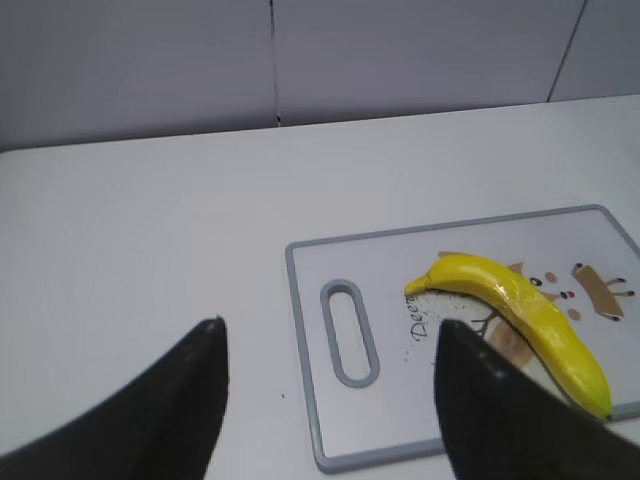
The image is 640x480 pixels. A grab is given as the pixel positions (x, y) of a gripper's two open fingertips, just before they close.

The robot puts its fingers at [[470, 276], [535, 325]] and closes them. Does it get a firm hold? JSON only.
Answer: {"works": false, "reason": "too_narrow"}

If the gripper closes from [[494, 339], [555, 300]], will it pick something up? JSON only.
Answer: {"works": true}

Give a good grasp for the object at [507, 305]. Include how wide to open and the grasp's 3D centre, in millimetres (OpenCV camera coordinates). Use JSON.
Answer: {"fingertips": [[501, 347], [532, 281]], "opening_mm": 85, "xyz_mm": [178, 79, 450]}

